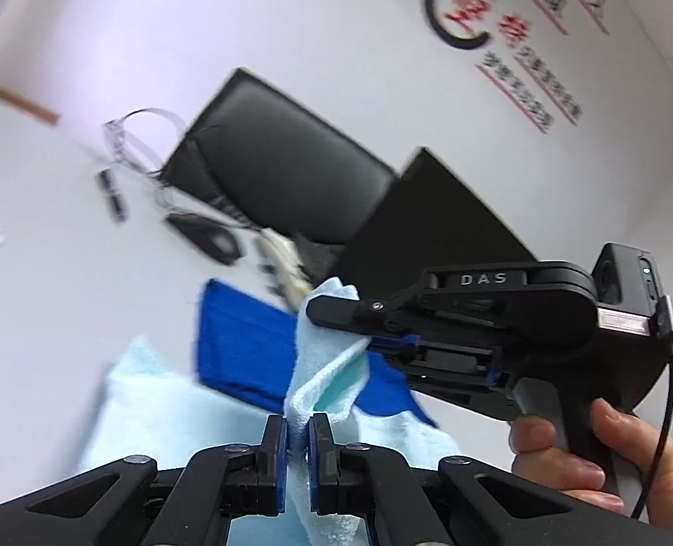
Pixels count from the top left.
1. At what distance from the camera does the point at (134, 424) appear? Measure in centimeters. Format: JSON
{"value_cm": 23}
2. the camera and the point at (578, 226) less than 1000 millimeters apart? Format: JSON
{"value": false}
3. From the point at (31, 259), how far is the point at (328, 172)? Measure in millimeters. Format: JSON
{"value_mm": 846}
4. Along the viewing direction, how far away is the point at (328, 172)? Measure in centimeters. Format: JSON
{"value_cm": 108}
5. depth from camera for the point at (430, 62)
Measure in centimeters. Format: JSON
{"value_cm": 179}
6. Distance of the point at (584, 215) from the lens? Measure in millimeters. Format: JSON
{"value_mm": 2312}
